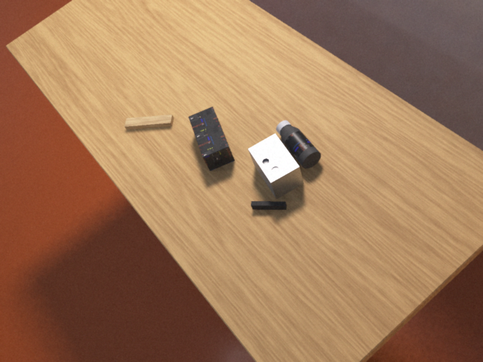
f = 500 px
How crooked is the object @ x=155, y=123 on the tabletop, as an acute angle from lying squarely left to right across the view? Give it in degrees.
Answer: 5
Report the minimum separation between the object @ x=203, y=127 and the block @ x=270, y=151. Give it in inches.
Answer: 1.7
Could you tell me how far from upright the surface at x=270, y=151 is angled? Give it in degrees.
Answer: 90
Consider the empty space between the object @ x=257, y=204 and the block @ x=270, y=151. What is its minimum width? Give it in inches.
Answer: 0.5
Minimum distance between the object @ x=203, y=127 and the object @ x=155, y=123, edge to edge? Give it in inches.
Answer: 2.4
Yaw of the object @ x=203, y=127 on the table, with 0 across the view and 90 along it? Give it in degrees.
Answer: 72
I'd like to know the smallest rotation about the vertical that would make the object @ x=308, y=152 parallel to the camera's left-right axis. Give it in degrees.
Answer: 60
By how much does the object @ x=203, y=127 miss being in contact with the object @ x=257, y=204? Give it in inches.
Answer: 4.5
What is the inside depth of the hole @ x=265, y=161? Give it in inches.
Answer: 0.3
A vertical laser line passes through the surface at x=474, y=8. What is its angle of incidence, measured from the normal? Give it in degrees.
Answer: 90
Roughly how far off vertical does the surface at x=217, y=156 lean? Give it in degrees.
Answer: 0
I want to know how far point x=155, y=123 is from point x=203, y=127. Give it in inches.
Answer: 5.8
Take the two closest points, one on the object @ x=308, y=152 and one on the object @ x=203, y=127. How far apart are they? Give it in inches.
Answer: 3.9
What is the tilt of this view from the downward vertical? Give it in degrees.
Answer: 35
